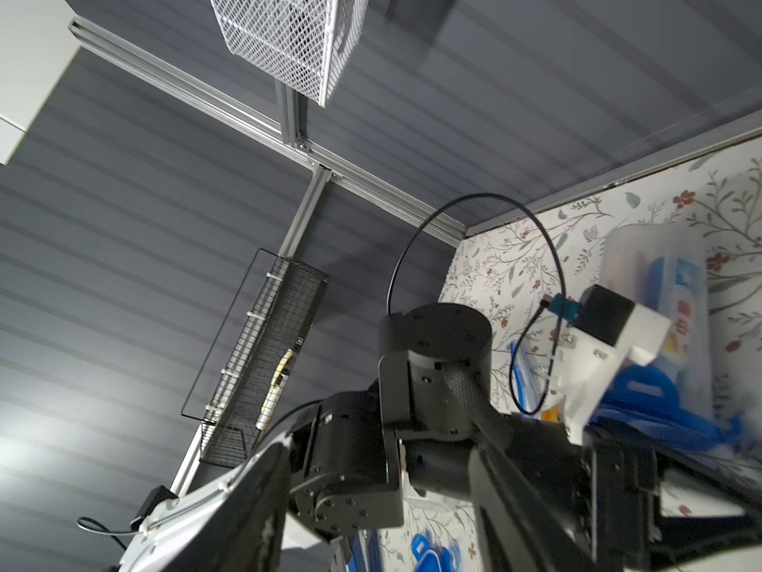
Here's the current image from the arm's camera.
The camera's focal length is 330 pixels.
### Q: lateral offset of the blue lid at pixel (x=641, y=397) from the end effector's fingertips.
171 mm right

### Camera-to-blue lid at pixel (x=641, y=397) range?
220 mm

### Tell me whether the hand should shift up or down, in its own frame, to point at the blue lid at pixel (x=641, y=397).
down

